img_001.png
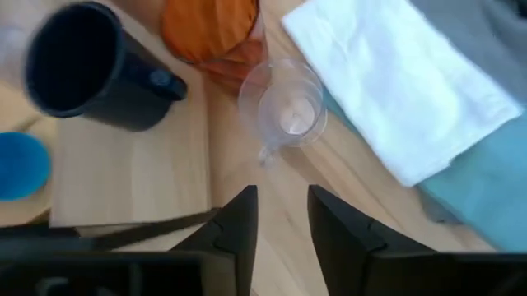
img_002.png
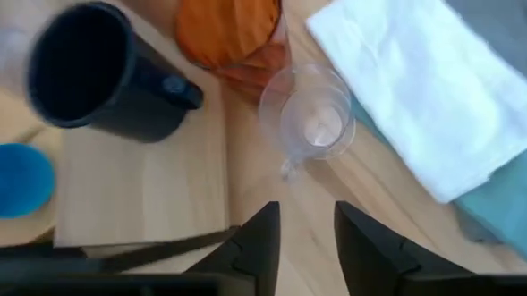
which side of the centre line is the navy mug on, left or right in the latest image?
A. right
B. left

B

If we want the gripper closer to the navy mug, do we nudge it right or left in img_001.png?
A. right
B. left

B

